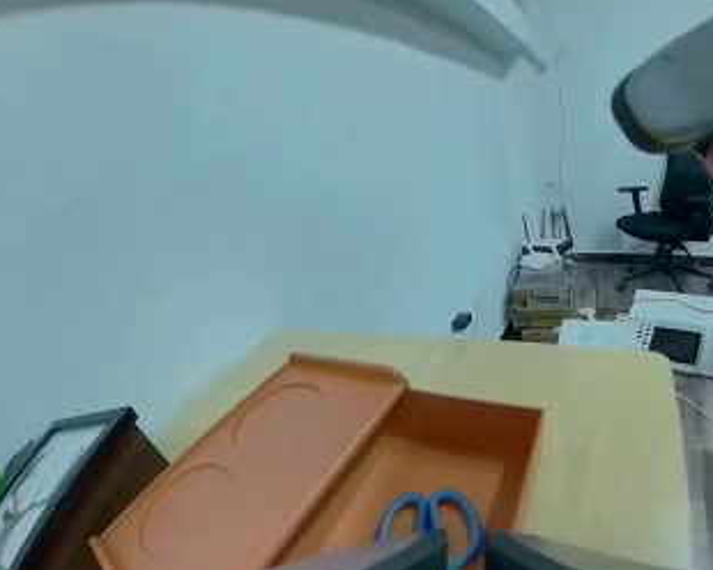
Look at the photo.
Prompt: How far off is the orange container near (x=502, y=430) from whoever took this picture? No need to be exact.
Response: Approx. 24 centimeters

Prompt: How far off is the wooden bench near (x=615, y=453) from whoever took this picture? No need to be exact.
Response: Approx. 20 centimeters

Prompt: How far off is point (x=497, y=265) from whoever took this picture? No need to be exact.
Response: Approx. 160 centimeters

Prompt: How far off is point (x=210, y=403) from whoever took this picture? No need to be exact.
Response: Approx. 50 centimeters

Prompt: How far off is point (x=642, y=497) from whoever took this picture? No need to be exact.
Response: Approx. 16 centimeters

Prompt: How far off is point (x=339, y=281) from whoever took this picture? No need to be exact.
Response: Approx. 80 centimeters

